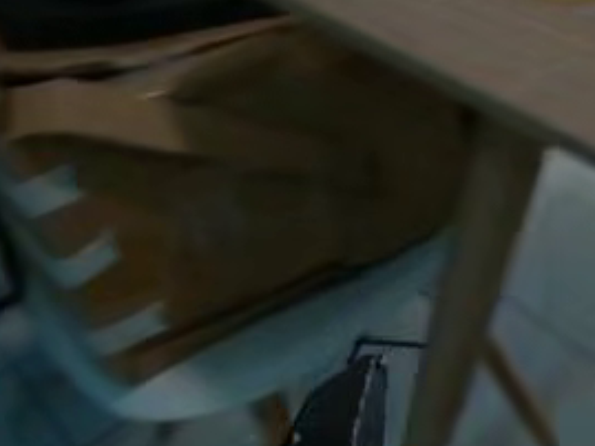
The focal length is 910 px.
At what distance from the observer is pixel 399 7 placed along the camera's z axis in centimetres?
42.5

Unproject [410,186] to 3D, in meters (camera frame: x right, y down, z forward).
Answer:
(0.100, -0.032, 0.786)

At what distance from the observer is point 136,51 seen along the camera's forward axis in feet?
2.143

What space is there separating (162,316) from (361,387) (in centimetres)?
63.7

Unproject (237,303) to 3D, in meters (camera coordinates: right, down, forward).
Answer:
(-0.047, 0.067, 0.755)

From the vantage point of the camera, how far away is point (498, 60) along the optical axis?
0.375 m

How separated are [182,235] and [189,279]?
0.144ft

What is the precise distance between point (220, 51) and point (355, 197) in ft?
0.589

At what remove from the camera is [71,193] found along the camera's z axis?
2.096 ft

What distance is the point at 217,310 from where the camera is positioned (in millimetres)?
747

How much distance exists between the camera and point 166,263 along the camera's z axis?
700 mm

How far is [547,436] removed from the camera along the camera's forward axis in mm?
1085

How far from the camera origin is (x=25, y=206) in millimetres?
642

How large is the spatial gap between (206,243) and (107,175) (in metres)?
0.102

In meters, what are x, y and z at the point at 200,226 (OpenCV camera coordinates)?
(-0.071, 0.003, 0.694)

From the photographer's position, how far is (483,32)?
1.296 feet

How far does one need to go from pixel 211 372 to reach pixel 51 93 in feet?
0.847

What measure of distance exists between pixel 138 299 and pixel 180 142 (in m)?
0.141
